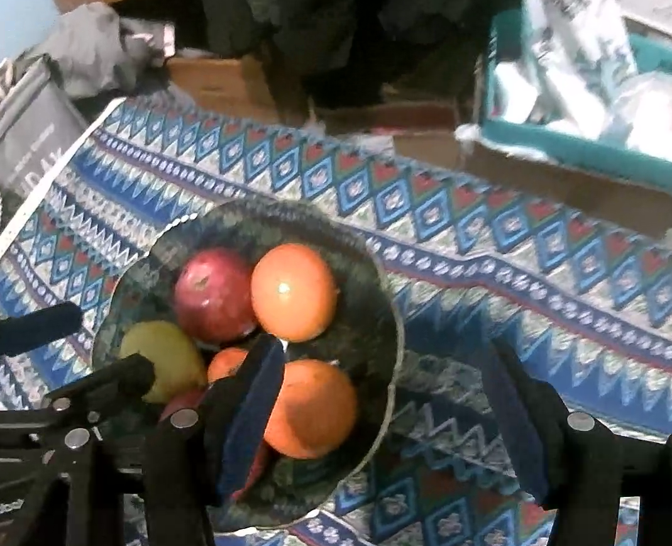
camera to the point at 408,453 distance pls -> ~21.3 cm
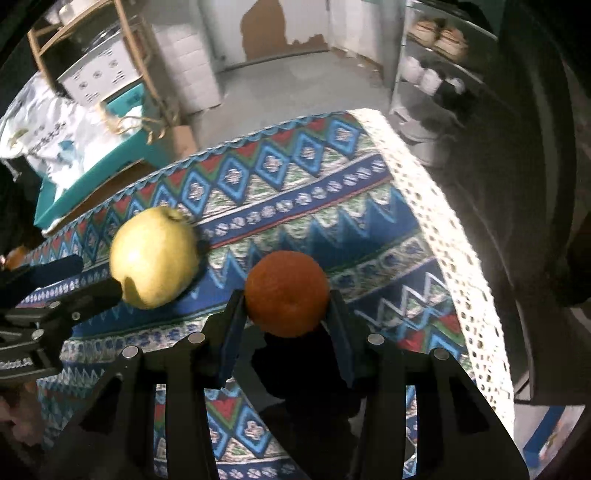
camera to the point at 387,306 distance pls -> ~14.1 cm
